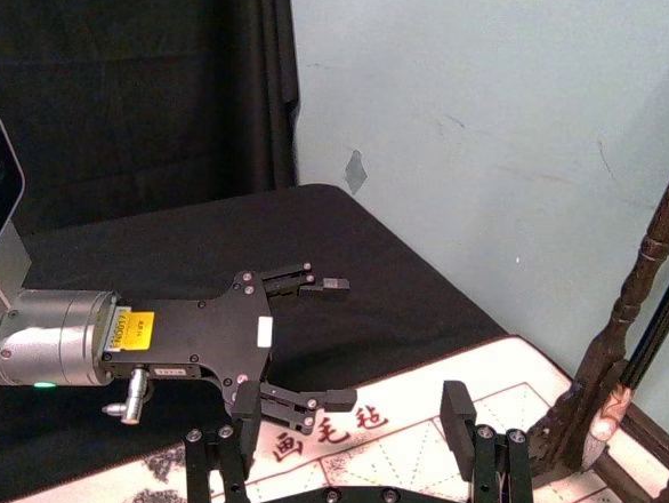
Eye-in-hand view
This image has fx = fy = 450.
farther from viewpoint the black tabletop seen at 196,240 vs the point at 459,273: The black tabletop seen at 196,240.
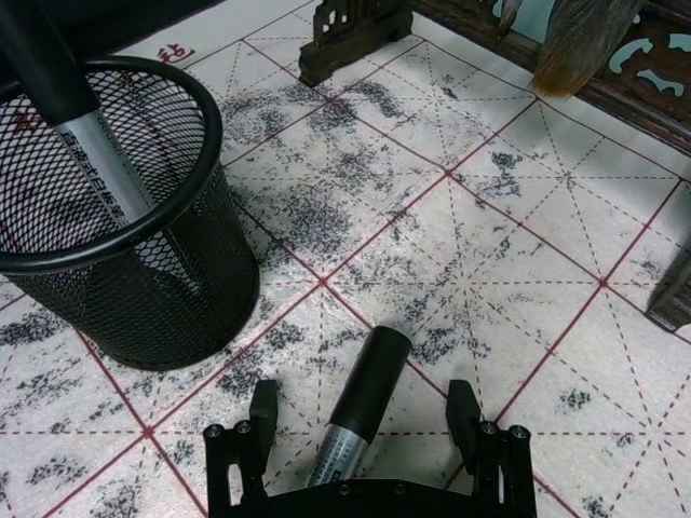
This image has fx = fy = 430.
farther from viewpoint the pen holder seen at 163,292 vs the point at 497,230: The point at 497,230.
